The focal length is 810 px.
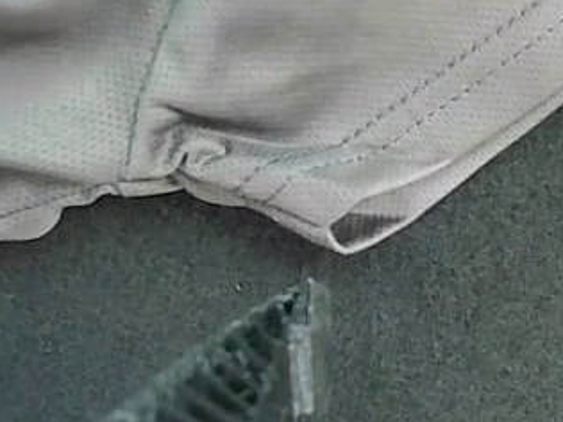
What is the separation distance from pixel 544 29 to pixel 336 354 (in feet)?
0.272

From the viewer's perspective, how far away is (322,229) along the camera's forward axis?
0.527ft

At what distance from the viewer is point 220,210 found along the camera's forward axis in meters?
0.178

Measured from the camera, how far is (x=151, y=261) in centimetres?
18.2

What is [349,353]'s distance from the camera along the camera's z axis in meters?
0.182

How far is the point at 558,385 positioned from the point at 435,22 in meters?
0.086

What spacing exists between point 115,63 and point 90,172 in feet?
0.070

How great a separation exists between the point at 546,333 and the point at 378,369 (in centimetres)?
3.8

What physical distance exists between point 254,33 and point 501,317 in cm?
8.3

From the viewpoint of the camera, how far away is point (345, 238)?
165 millimetres

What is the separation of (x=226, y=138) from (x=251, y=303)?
4.0cm

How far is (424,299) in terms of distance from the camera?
178mm

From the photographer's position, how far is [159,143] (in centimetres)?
16.0

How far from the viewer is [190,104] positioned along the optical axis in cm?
15.7

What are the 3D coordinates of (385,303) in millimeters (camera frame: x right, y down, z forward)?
(23, 20, 179)

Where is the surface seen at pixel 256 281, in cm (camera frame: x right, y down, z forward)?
(-0.5, 1.5, 18.0)

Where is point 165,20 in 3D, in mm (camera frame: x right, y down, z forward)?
(-22, -36, 153)

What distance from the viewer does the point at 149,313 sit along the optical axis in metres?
0.183
